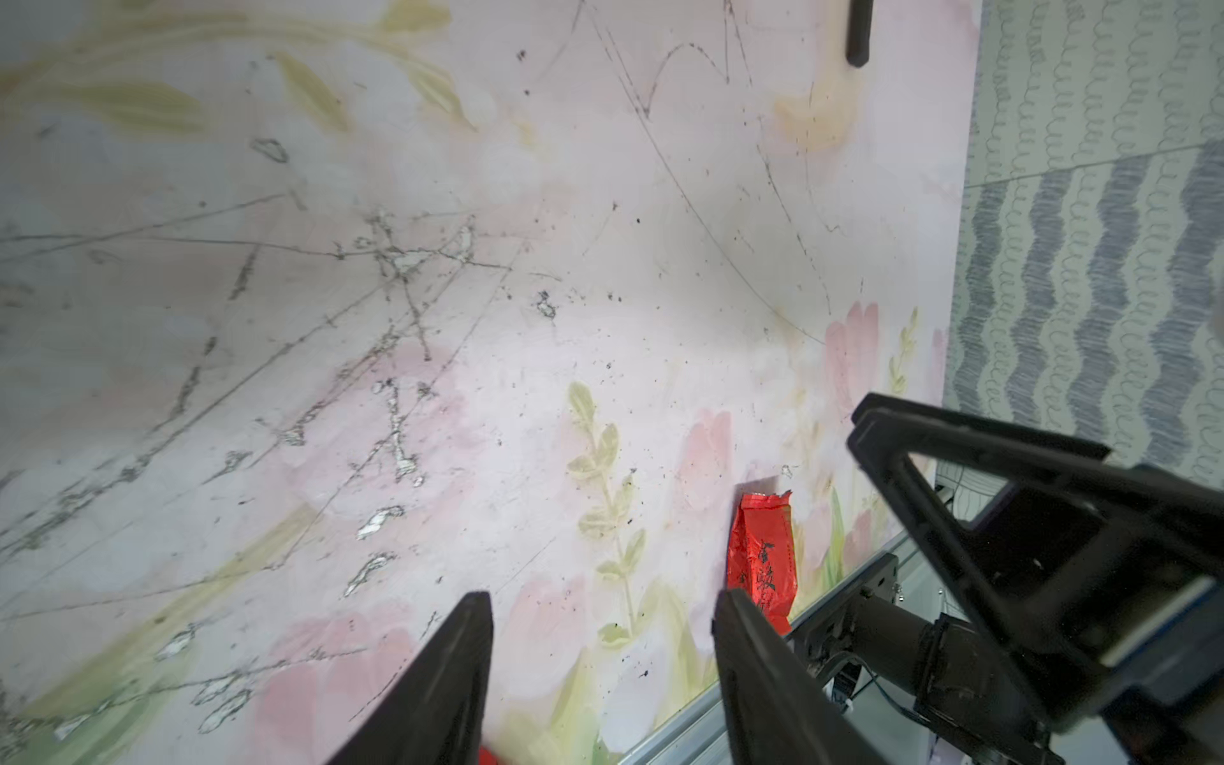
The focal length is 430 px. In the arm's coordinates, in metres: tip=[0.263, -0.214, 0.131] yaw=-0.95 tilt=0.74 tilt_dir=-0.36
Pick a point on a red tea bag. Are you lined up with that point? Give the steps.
Red tea bag: pixel (762, 546)
Going straight down, the gripper lands at: (446, 479)
Gap right in the image ≈ 0.209 m
Gap up in the image ≈ -0.082 m
Image right, in the arm's axes = (cos(yaw), sin(yaw)) = (cos(-0.95), sin(-0.95)) = (0.582, -0.813)
Image up, in the arm's axes = (-sin(yaw), cos(yaw)) = (0.813, 0.582)
Move = gap right · image right + gap up · image up = 0.209 · (0.582, -0.813) + (-0.082) · (0.813, 0.582) = (0.055, -0.218) m
Goal = tip + move = (0.263, -0.214) + (0.055, -0.218) = (0.318, -0.432) m
Distance to move = √(0.055² + (-0.218)²) = 0.225 m
Lined up (within 0.02 m)? 0.225 ≥ 0.02, so no
